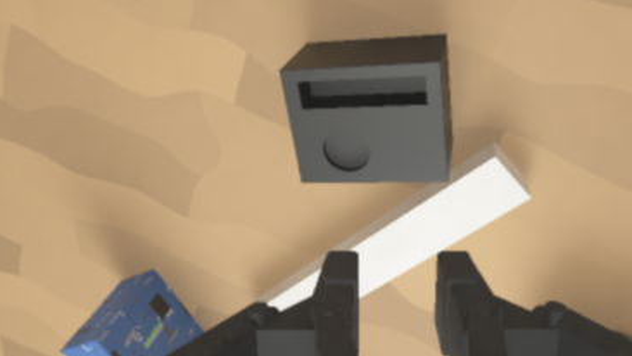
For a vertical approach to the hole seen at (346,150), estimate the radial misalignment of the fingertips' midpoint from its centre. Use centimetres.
5 centimeters

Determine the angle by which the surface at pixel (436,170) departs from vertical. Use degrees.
90°

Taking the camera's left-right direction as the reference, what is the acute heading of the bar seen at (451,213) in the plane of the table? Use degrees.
46°

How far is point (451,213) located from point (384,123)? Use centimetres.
8 centimeters

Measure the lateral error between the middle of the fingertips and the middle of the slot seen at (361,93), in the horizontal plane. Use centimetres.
3 centimeters

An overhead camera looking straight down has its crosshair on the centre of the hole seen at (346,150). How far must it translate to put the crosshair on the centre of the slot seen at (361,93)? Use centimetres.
3 centimeters

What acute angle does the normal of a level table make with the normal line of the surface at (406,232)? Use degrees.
0°

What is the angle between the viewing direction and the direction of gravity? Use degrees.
35°

